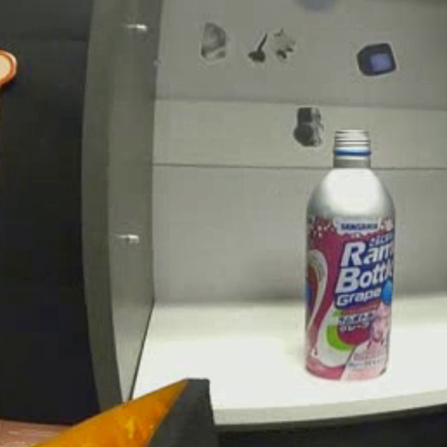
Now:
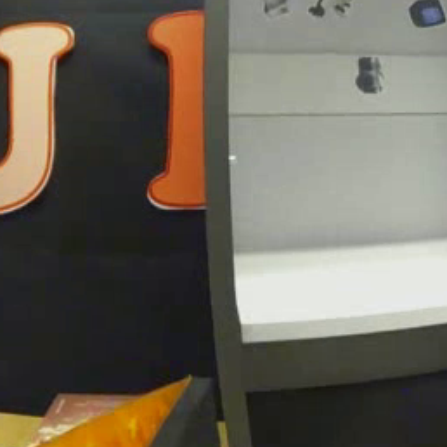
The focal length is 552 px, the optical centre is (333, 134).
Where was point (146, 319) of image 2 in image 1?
[80, 351]
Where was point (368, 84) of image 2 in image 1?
[306, 136]
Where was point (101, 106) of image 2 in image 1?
[41, 137]
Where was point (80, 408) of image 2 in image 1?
[14, 435]
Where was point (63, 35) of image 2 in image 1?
[5, 63]
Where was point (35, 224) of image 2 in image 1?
out of view
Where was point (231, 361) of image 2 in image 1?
hidden
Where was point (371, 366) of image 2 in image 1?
hidden
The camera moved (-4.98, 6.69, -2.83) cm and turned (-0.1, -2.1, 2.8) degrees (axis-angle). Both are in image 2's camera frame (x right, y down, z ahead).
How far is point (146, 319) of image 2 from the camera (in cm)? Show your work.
Match in image 1: (80, 351)
Lens distortion: too large to triangulate
Estimated depth ~ 72.4 cm
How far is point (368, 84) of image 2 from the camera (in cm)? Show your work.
Match in image 1: (306, 136)
Lens distortion: too large to triangulate
Estimated depth ~ 63.3 cm
